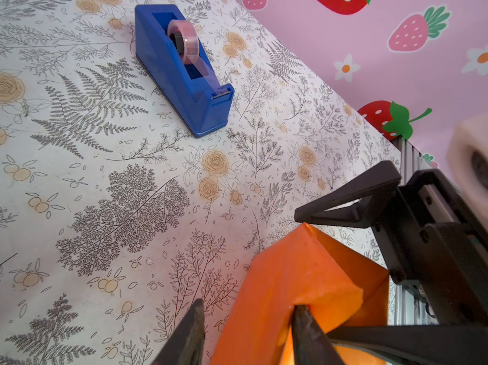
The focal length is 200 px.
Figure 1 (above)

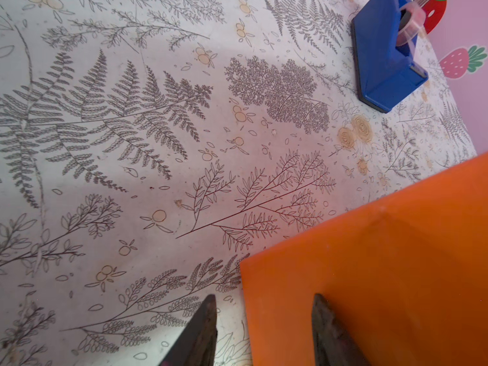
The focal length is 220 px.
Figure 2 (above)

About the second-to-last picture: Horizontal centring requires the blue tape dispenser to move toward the right.
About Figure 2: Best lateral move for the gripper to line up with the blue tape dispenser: right.
